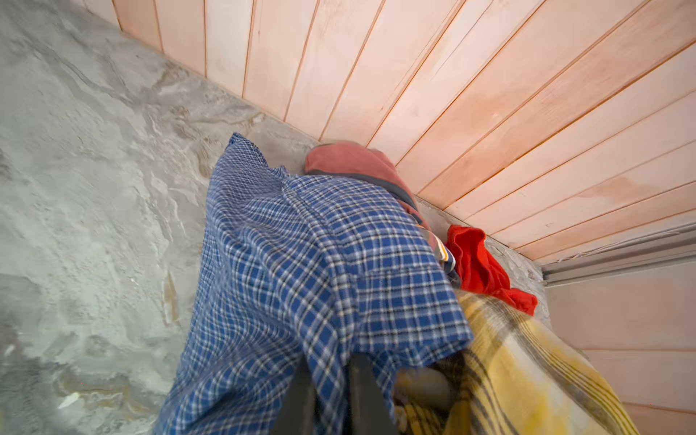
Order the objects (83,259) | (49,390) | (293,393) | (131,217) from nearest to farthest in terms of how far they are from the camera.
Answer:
(293,393) → (49,390) → (83,259) → (131,217)

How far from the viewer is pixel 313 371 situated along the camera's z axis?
0.068 metres

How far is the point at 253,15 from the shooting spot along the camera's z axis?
31.3cm

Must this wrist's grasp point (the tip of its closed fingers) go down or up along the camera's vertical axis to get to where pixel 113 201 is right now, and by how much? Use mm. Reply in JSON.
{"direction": "up", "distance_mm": 62}

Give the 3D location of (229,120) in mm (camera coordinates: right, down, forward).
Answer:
(-155, -129, 363)

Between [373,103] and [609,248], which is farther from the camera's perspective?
[609,248]

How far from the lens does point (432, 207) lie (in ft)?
1.468

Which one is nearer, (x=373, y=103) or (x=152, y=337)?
(x=152, y=337)

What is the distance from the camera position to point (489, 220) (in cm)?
45.5

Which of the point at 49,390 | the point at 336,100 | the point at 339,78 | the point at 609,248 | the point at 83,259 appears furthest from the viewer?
the point at 609,248

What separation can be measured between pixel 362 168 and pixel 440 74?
0.147 m

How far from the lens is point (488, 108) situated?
1.034 ft

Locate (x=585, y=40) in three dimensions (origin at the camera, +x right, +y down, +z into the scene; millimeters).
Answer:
(254, -162, 244)

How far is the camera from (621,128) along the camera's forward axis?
290 millimetres

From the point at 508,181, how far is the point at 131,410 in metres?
0.525

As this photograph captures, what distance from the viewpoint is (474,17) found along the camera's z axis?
10.06 inches

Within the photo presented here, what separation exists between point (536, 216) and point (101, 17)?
756 mm

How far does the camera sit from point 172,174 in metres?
0.302

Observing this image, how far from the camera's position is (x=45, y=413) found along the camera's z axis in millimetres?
191

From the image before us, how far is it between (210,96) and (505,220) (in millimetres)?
536

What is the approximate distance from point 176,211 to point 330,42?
0.273m

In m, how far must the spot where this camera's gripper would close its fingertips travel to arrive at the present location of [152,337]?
0.228

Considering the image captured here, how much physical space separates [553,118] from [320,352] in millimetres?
391

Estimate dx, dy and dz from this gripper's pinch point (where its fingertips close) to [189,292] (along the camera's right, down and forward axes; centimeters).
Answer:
(-15.0, 2.8, 16.3)

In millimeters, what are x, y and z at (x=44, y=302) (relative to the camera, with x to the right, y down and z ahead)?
(-258, 75, 216)

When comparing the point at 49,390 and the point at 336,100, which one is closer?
the point at 49,390

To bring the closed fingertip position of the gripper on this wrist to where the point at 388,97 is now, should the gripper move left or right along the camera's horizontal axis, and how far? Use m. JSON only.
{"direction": "right", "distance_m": 0.078}
